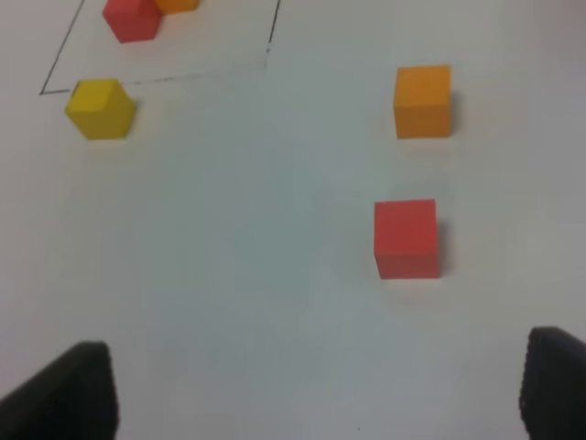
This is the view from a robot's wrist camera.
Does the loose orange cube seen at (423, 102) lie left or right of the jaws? In this image, the loose orange cube seen at (423, 102) sits on the gripper's right.
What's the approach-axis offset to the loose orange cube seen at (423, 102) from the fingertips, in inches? The gripper's remaining advance to be level with the loose orange cube seen at (423, 102) is 12.3 inches.
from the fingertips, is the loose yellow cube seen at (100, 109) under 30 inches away Yes
